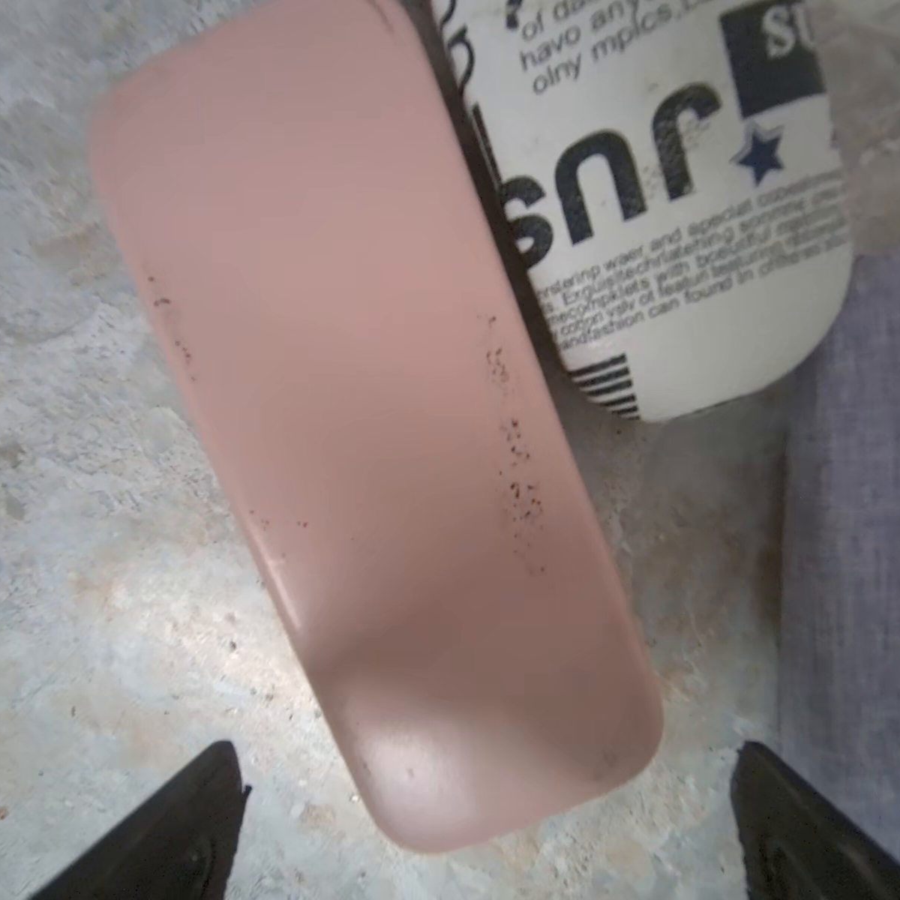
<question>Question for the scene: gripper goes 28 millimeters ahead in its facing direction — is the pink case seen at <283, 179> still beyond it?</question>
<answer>yes</answer>
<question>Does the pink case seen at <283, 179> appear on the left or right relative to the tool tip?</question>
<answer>left</answer>
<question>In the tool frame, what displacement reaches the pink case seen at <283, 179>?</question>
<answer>left by 39 millimeters, then up by 92 millimeters, then forward by 49 millimeters</answer>
